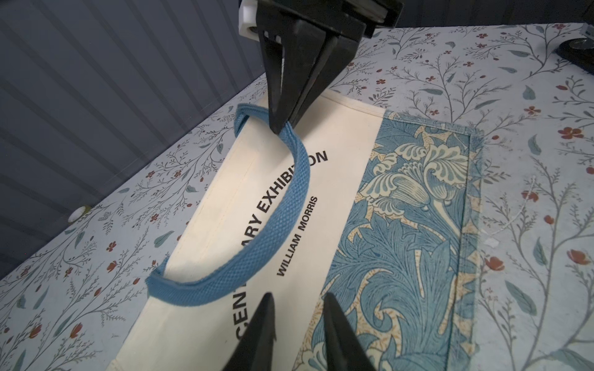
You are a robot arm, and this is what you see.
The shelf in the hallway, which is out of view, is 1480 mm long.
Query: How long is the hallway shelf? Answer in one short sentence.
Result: The hallway shelf is 1480 mm long.
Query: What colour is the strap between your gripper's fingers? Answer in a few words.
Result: Medium blue
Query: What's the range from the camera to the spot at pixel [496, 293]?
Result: 6.6 inches
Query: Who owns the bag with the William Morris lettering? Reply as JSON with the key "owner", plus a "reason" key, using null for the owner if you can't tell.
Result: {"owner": null, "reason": "The photo doesn't show who owns the bag, so I can't tell."}
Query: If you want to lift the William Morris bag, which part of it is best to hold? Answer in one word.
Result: Strap
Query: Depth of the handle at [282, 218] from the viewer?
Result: 5.8 inches
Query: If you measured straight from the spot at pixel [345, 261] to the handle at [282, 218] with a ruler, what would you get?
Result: 4.2 inches
